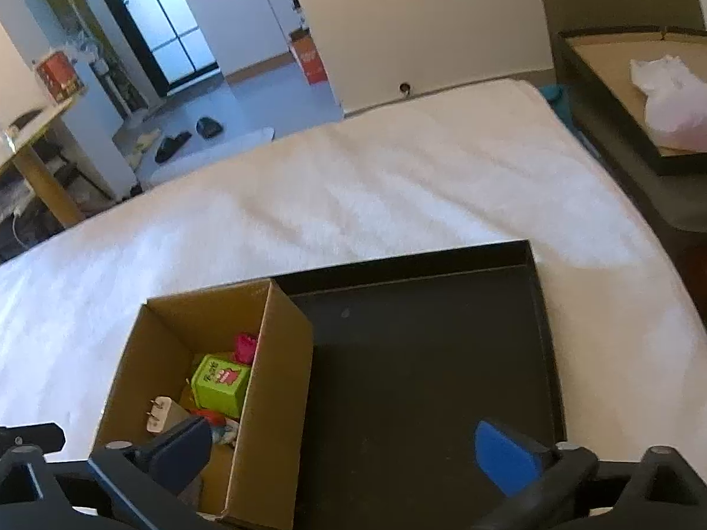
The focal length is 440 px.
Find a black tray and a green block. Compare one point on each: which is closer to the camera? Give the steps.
Black tray: pixel (410, 331), depth ≈ 40.5 cm
Green block: pixel (220, 382), depth ≈ 36.3 cm
Depths: 36.3 < 40.5
Closer: green block
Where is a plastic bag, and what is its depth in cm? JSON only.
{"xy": [691, 116], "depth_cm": 38.8}
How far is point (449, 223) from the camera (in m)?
0.49
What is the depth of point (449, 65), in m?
1.47
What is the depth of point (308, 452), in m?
0.36
